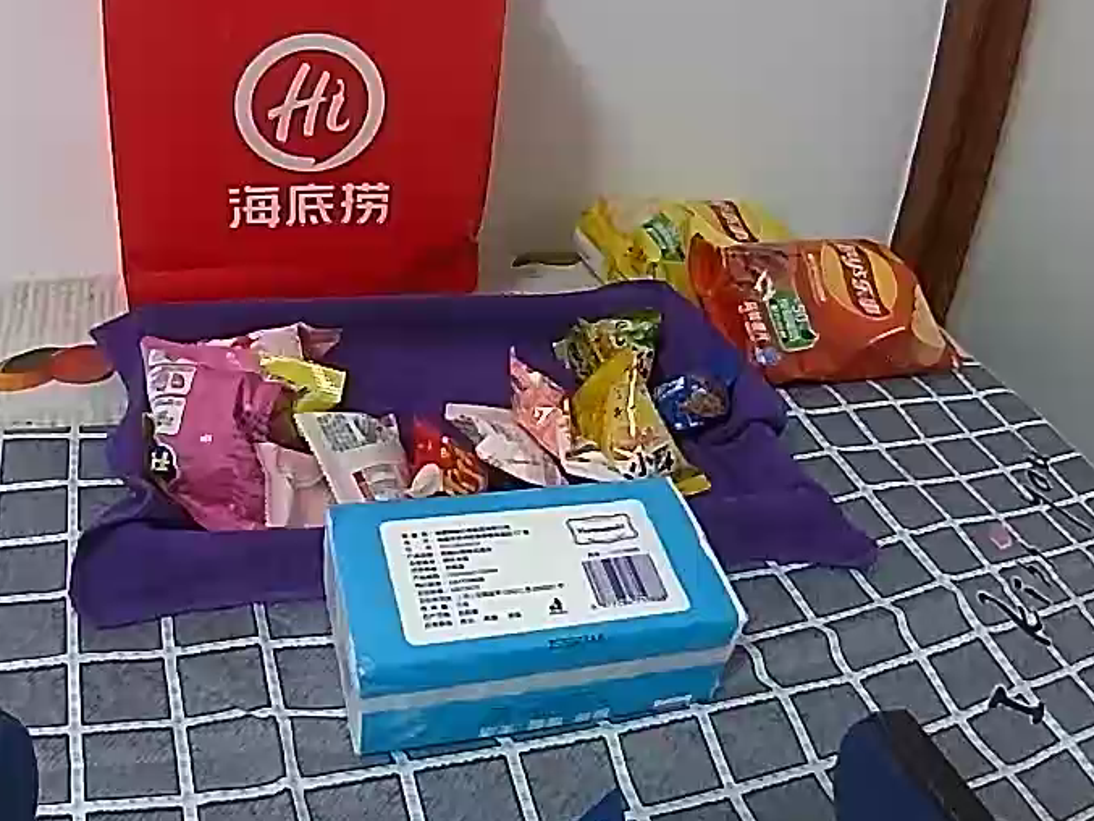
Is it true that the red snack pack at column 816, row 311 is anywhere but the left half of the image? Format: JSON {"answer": "yes"}
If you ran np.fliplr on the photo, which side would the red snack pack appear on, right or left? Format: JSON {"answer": "left"}
